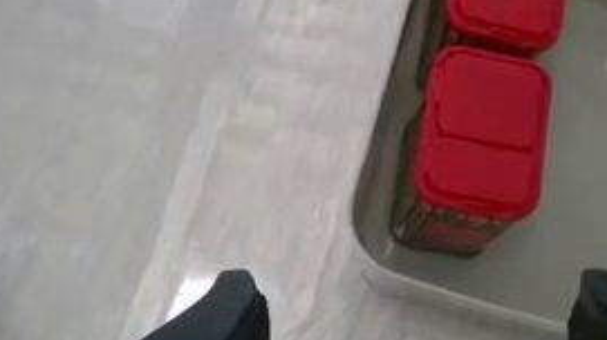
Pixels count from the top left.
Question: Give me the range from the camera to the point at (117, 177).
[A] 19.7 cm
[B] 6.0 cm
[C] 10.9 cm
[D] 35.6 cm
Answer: [D]

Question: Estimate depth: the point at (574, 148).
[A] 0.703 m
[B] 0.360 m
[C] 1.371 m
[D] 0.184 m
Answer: [B]

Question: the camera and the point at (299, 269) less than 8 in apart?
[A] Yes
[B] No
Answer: [B]

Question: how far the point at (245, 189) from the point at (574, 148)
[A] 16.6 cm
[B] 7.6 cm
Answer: [A]

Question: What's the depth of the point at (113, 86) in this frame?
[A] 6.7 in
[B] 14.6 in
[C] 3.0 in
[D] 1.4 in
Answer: [B]

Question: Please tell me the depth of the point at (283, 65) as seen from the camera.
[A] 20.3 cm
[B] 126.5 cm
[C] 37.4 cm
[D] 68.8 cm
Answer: [C]

